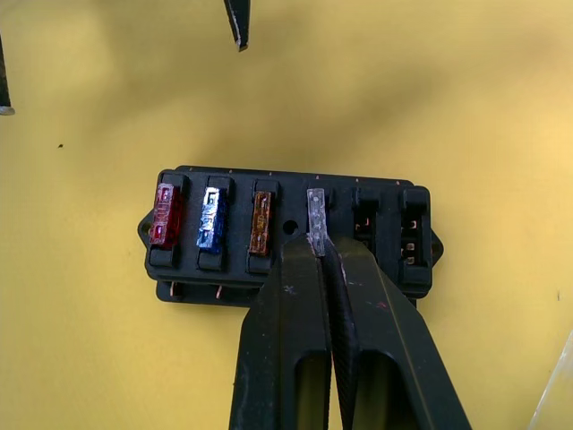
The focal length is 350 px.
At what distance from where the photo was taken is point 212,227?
109mm

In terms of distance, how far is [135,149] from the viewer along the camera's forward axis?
0.15 m

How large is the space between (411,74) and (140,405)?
171 mm

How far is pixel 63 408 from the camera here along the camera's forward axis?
12.2cm

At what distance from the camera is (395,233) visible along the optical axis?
0.378ft

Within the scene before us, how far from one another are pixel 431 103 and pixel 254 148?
80 millimetres

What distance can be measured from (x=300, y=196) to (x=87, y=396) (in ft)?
0.34

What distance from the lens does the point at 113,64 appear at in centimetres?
15.9

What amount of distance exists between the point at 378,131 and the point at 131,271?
11.5 cm

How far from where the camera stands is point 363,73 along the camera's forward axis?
6.15 inches

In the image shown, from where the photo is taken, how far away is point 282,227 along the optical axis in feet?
0.38

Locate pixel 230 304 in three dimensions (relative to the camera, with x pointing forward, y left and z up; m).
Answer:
(0.124, 0.019, -0.033)

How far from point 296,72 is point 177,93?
0.176 ft

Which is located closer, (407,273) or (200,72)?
(407,273)

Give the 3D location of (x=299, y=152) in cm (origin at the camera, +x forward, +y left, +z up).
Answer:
(14.7, -0.6, 2.5)

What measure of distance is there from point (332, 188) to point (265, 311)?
63 millimetres

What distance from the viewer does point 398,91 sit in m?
0.15

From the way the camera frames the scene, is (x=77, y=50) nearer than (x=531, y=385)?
No

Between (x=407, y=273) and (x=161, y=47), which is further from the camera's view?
(x=161, y=47)

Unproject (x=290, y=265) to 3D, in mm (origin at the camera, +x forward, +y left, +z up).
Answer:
(75, -1, -11)

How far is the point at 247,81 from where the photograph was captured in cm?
15.5
